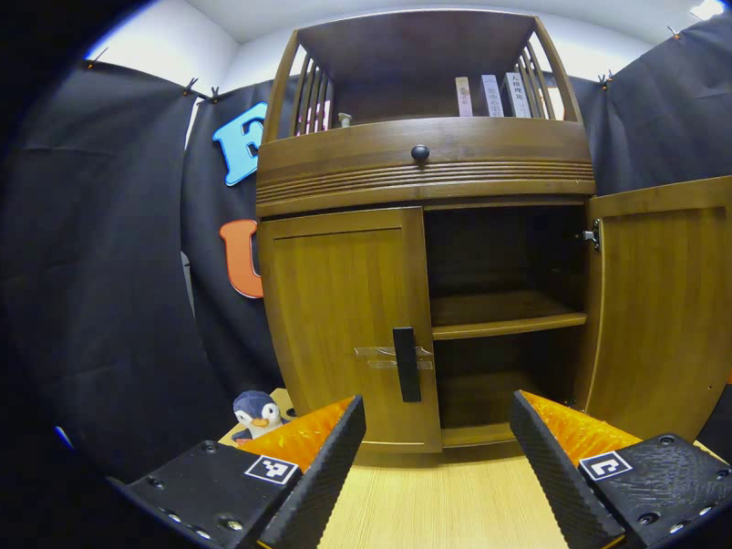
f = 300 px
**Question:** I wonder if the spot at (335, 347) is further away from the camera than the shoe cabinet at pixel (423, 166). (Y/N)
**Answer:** Y.

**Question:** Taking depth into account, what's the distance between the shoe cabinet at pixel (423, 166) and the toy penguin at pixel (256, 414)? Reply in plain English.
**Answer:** Estimated: 57.1 cm.

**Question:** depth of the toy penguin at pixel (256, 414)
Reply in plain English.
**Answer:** The depth is 48.3 cm.

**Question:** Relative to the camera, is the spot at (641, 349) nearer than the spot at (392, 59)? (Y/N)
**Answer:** Y.

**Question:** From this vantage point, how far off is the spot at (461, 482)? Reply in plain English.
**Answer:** 39.9 cm.

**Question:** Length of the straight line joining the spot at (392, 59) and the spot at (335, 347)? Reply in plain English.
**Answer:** I'd say 77.2 cm.

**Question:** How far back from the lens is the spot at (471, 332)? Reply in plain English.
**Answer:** The camera is 39.7 cm from the spot at (471, 332).

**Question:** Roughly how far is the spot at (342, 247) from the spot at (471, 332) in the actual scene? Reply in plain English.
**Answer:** That's roughly 23.4 cm.

